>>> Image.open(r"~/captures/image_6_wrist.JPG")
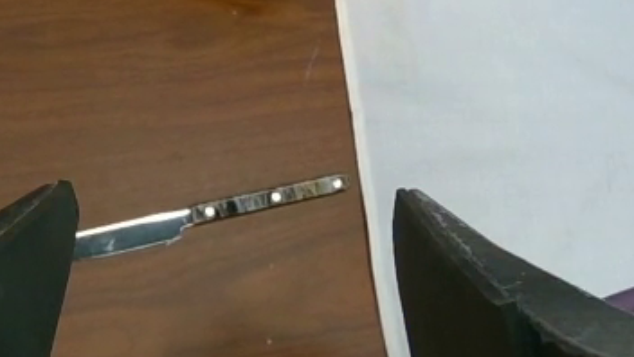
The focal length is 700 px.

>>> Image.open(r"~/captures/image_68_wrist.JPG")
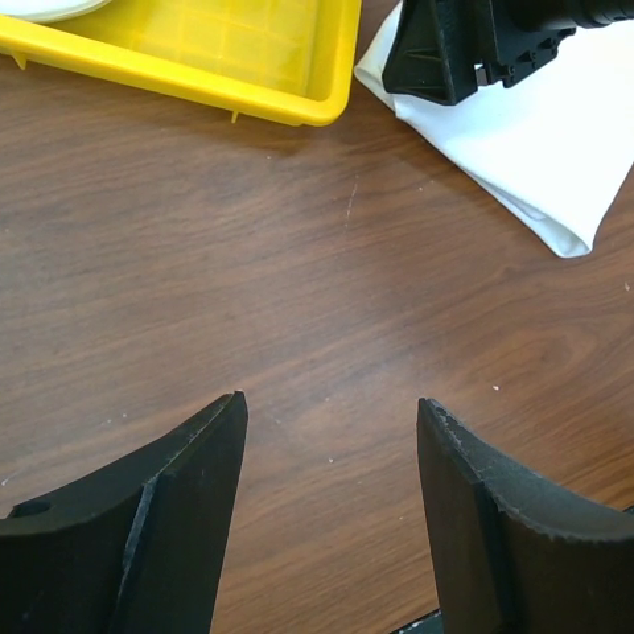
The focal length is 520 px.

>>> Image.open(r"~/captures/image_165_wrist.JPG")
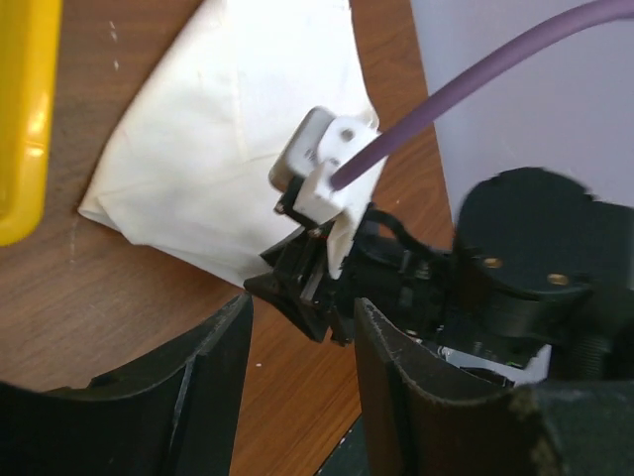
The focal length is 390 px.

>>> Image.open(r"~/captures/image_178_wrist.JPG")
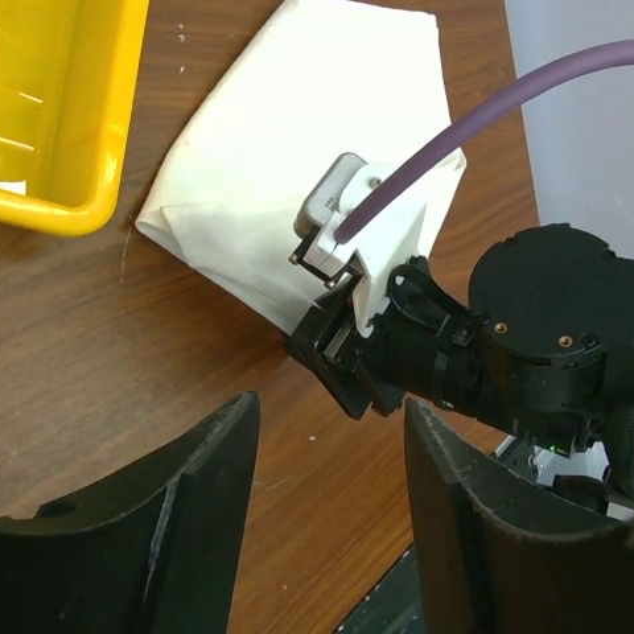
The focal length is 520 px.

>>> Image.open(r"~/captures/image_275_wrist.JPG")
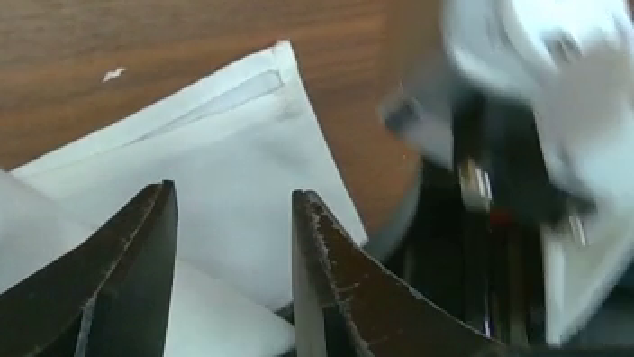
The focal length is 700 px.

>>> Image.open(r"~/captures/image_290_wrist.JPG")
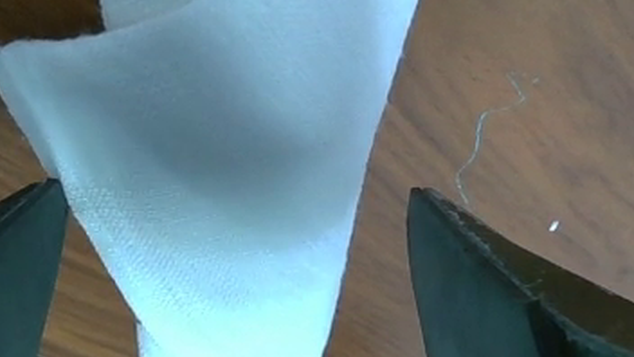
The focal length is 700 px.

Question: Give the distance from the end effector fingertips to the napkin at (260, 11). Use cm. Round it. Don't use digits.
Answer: Six centimetres.

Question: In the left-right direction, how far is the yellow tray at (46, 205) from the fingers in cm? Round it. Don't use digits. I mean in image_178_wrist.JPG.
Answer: Left by twelve centimetres.

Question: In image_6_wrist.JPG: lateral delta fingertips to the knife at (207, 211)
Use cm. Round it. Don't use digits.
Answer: Left by three centimetres.

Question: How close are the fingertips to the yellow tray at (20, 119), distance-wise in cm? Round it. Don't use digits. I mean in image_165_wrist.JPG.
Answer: Fifteen centimetres.

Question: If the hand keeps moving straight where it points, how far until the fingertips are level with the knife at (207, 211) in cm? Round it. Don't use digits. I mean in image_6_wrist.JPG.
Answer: Sixteen centimetres.

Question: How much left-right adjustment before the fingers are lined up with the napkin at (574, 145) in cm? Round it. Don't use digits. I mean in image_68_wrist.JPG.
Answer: Right by twenty centimetres.

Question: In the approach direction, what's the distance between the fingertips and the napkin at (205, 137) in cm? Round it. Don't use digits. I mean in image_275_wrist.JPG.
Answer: Eight centimetres.

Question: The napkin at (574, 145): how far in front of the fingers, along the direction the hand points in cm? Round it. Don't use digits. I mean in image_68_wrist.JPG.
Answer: Thirty-two centimetres.

